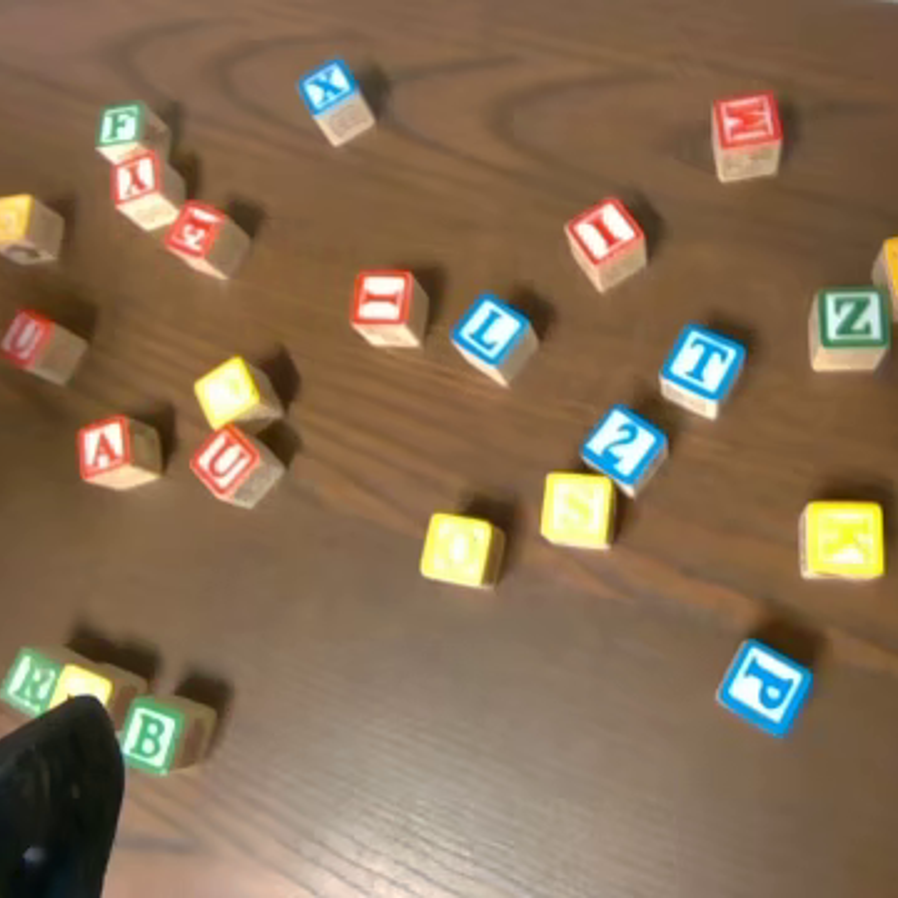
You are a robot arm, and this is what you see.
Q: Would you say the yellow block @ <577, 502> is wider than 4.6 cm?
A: No.
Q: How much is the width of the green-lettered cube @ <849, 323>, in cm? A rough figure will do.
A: 3 cm.
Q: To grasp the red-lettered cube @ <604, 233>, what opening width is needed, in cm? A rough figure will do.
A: 3 cm.
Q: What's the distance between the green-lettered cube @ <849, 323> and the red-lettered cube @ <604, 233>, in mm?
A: 122 mm.
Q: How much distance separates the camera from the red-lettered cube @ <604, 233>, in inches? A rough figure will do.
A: 16 in.
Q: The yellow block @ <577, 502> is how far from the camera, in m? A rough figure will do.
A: 0.37 m.
